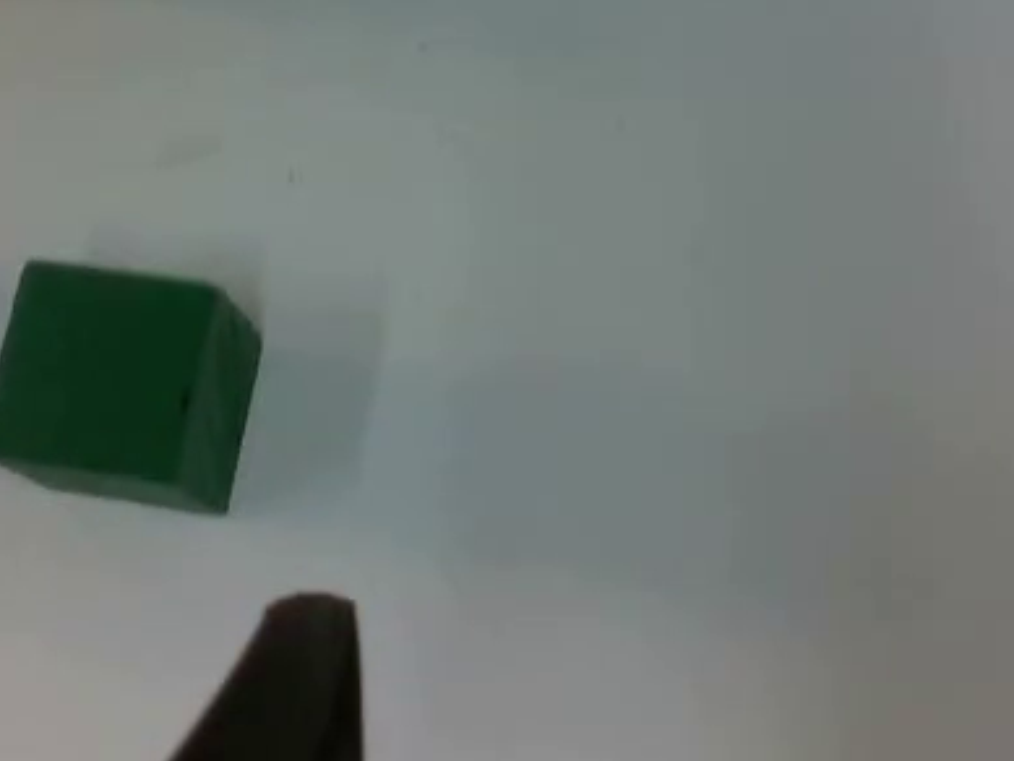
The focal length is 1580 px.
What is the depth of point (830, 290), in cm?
40.4
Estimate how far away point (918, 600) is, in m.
0.377
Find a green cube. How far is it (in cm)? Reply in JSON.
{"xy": [123, 392], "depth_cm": 37.3}
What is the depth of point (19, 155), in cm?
45.0
